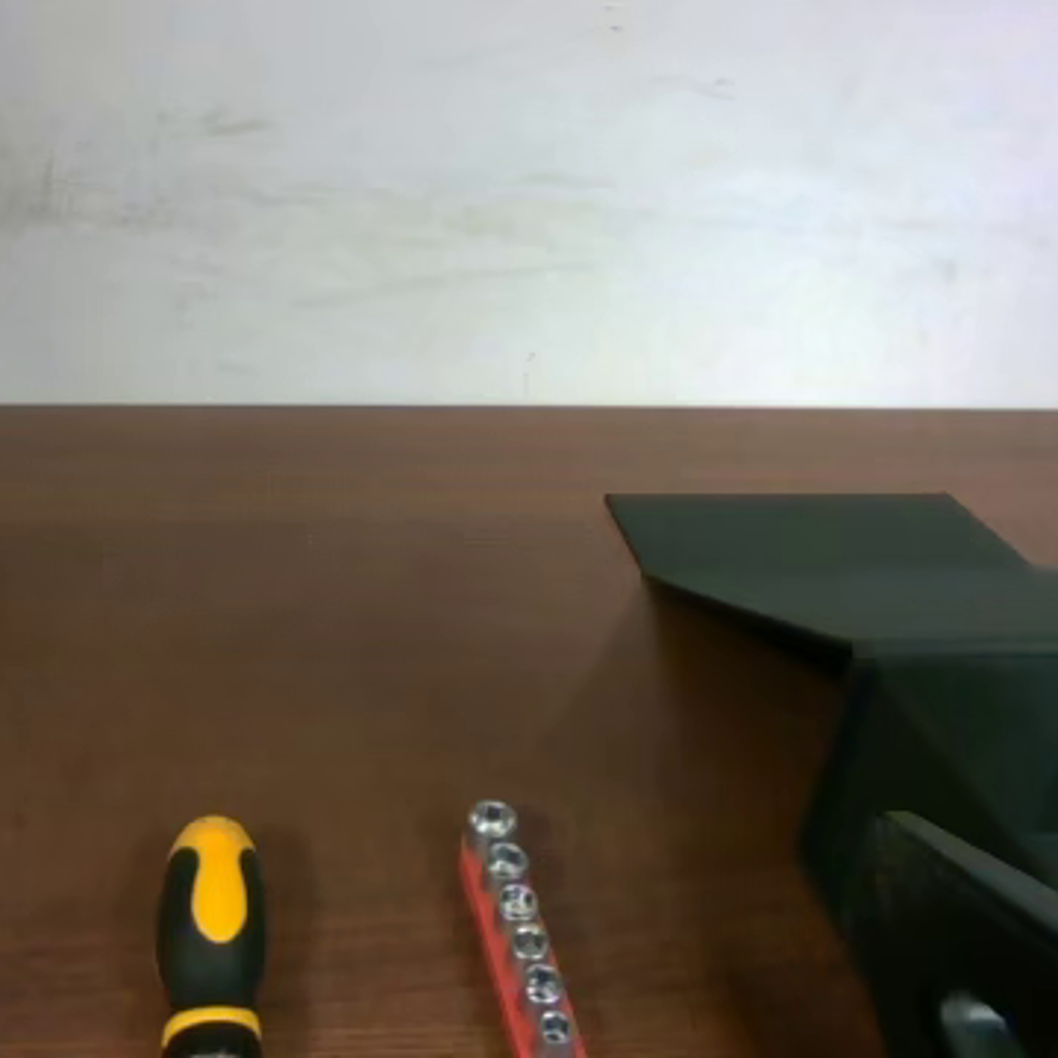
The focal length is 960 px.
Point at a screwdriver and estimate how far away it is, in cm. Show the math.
Location: (213, 924)
Edges: (157, 937), (263, 937)
Size in the image = 263 - 157 = 106 px
Real size: about 2.8 cm
Distance = focal length * real size / size in the image = 960 * 2.8 / 106 = 25.4 cm
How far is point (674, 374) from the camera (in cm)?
63.2
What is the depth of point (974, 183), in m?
0.585
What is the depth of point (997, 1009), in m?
0.074
